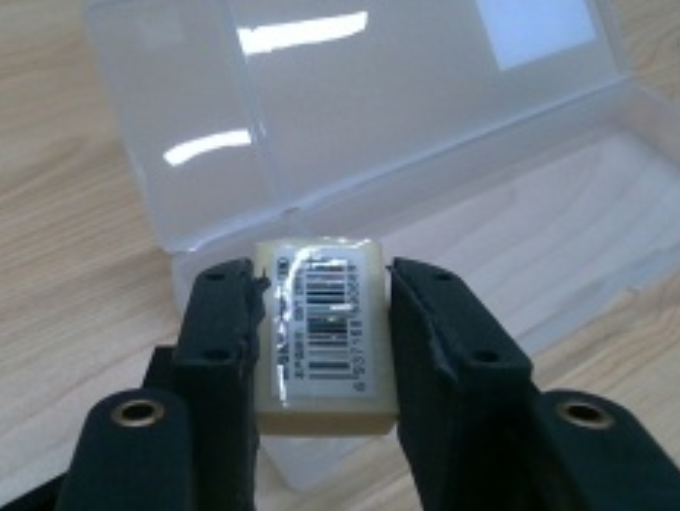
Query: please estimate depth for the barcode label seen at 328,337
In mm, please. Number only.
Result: 101
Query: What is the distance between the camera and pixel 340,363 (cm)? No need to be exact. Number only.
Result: 10
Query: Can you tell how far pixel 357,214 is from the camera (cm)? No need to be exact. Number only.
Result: 22
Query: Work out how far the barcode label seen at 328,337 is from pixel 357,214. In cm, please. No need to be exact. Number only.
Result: 12
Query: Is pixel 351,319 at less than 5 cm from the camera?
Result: No.
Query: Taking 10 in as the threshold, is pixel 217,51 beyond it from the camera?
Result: No.
